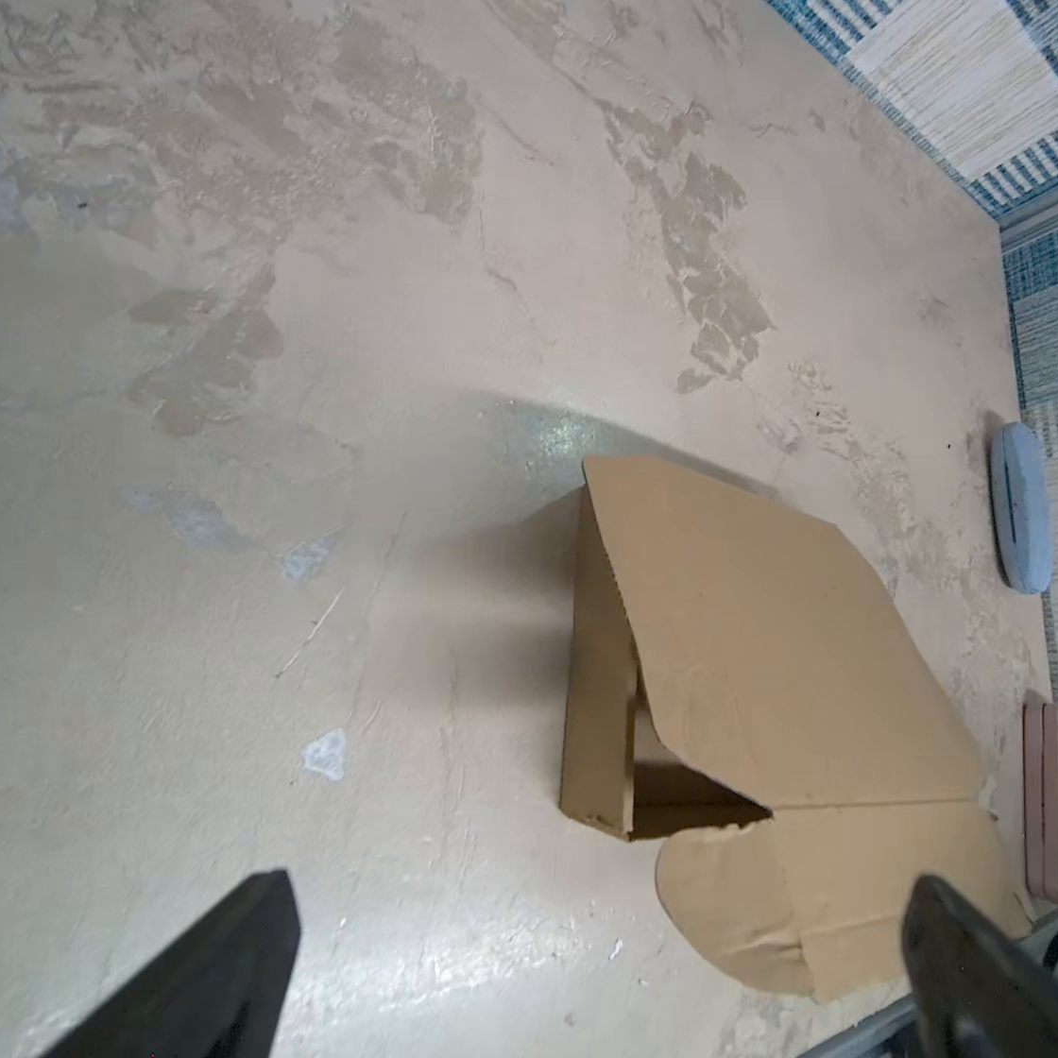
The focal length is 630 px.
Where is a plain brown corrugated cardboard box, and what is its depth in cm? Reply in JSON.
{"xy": [766, 738], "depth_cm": 22.7}
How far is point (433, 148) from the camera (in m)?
0.307
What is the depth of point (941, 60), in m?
0.606
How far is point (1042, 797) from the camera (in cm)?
58.8
